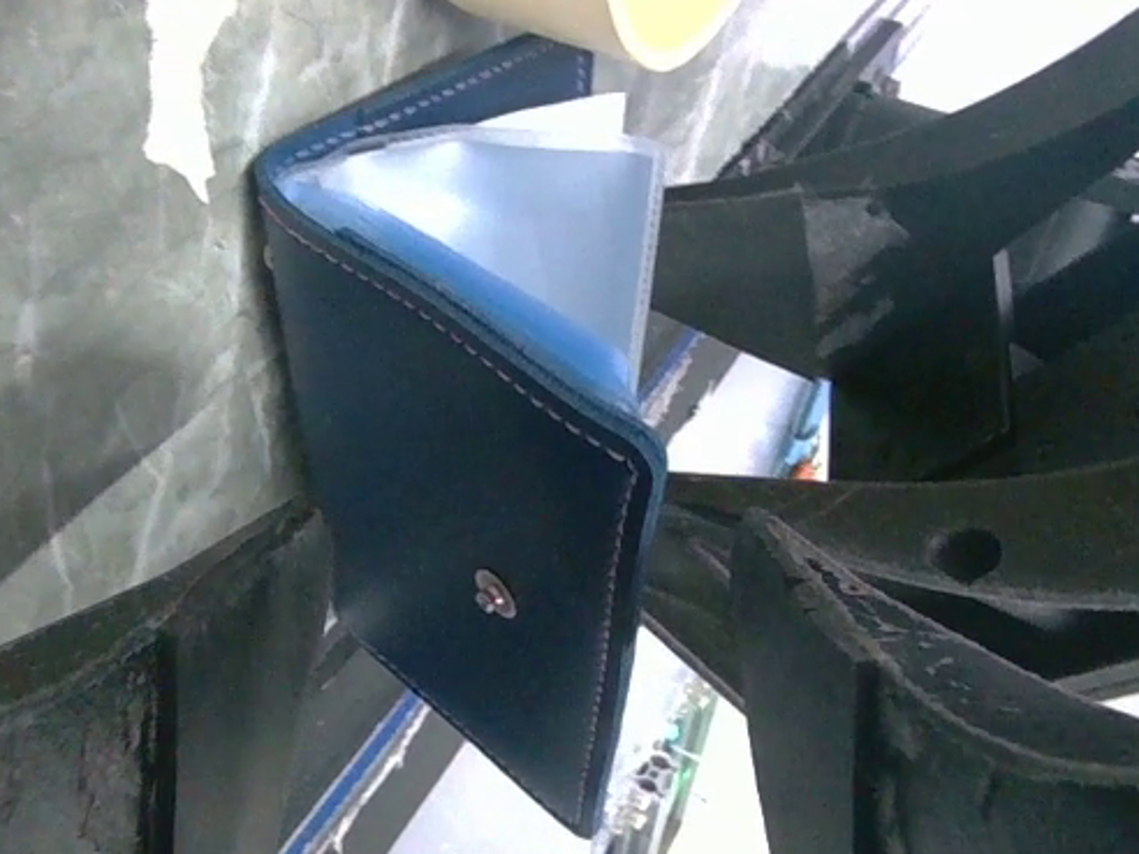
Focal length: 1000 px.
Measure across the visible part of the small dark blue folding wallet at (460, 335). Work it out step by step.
Physical span ≈ 12.3 cm
Edges: (456, 69), (467, 740)
Span in the image = sqrt((467 - 456)^2 + (740 - 69)^2) = 671 px
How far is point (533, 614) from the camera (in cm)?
15.0
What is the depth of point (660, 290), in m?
0.213
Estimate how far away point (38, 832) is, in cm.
6.7
